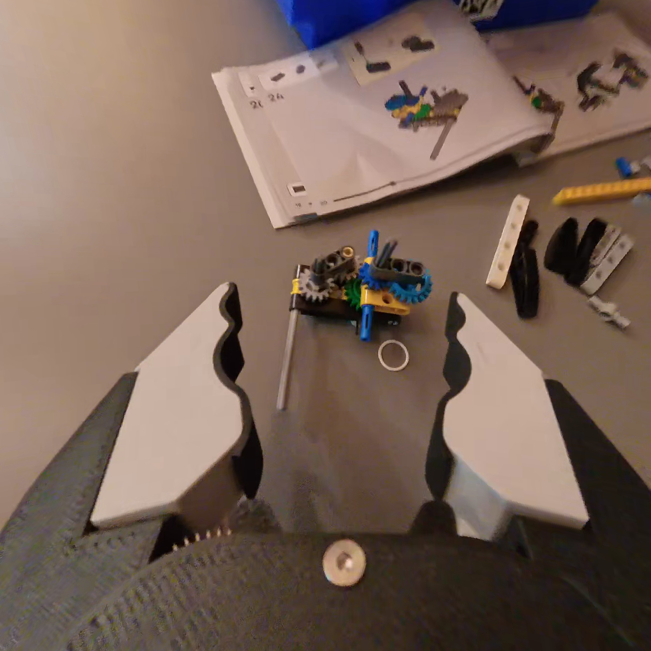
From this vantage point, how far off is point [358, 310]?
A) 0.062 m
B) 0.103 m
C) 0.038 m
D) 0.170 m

D

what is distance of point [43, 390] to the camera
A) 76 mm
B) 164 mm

B

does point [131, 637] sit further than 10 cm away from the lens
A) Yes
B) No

B

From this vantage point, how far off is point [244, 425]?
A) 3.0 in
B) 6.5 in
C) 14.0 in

A

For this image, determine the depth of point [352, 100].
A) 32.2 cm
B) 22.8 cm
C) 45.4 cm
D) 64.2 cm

B

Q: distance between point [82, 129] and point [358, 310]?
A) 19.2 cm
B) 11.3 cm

A

